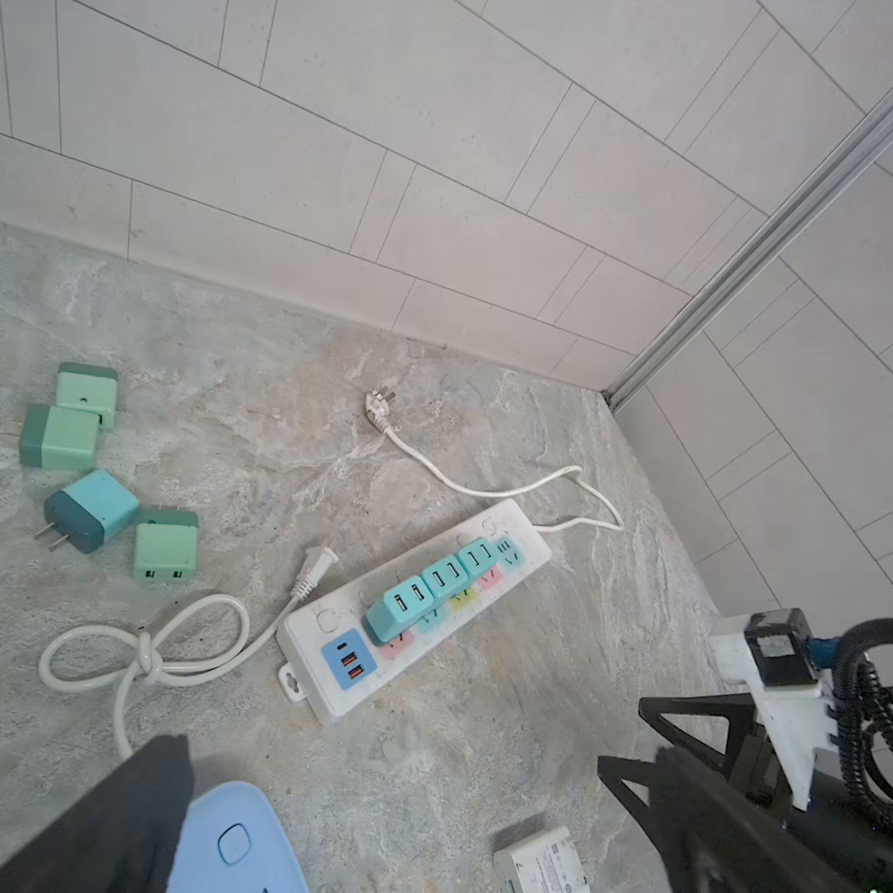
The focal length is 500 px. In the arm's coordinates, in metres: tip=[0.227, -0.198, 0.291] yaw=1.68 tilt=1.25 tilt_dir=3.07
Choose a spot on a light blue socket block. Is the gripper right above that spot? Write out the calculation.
Light blue socket block: at (408, 600)
Going straight down, the gripper lands at: (190, 885)
Error right in the image ≈ 0.096 m
Error up in the image ≈ 0.153 m
Image right, in the arm's axes = (cos(yaw), sin(yaw)) = (cos(1.68), sin(1.68)) = (-0.109, 0.994)
Image up, in the arm's axes = (-sin(yaw), cos(yaw)) = (-0.994, -0.109)
Move = error right * image right + error up * image up = 0.096 * (-0.109, 0.994) + 0.153 * (-0.994, -0.109) = (-0.163, 0.079) m
Goal = tip + move = (0.227, -0.198) + (-0.163, 0.079) = (0.064, -0.119) m
Distance to move = sqrt((-0.163)^2 + 0.079^2) = 0.181 m
Lined up (within 0.02 m)? 0.181 >= 0.02, so no
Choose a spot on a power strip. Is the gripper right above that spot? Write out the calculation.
Power strip: at (323, 634)
Going straight down, the gripper lands at: (190, 885)
Error right in the image ≈ 0.048 m
Error up in the image ≈ 0.137 m
Image right, in the arm's axes = (cos(yaw), sin(yaw)) = (cos(1.68), sin(1.68)) = (-0.109, 0.994)
Image up, in the arm's axes = (-sin(yaw), cos(yaw)) = (-0.994, -0.109)
Move = error right * image right + error up * image up = 0.048 * (-0.109, 0.994) + 0.137 * (-0.994, -0.109) = (-0.141, 0.033) m
Goal = tip + move = (0.227, -0.198) + (-0.141, 0.033) = (0.086, -0.165) m
Distance to move = sqrt((-0.141)^2 + 0.033^2) = 0.145 m
Lined up (within 0.02 m)? 0.145 >= 0.02, so no
